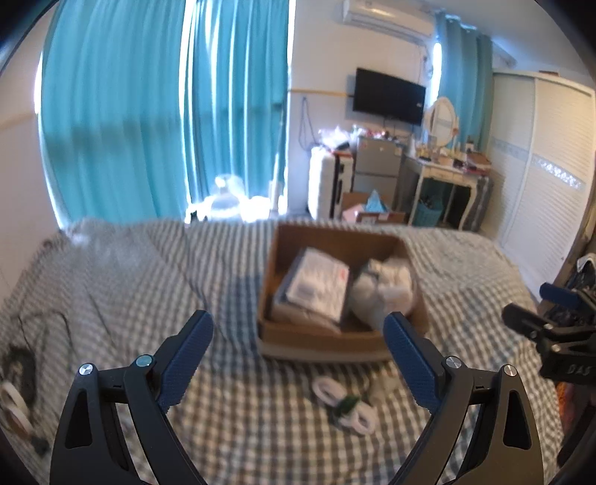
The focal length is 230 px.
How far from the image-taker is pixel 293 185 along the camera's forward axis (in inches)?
84.18

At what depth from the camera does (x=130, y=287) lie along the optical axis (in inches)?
13.54

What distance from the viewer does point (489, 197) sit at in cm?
172.5

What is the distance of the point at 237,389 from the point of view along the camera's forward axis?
267 millimetres

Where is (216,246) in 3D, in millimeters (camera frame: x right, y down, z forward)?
(-174, -10, 489)

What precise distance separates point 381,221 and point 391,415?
1458 millimetres

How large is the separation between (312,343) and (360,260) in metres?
0.206

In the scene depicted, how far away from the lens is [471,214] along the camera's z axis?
6.100ft

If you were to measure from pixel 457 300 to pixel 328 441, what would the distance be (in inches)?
13.88

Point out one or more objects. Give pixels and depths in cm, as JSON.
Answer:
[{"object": "cardboard box", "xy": [323, 340], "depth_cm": 24.0}]

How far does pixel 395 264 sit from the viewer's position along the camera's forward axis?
1.099 ft

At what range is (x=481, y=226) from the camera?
1.943 metres

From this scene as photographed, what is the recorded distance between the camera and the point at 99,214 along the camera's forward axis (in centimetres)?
83.1

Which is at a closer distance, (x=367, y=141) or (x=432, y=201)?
(x=367, y=141)

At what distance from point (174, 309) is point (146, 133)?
139.4 cm

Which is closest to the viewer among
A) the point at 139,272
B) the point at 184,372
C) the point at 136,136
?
the point at 184,372

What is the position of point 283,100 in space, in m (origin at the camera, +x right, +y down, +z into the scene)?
(-0.106, -1.358, 1.759)
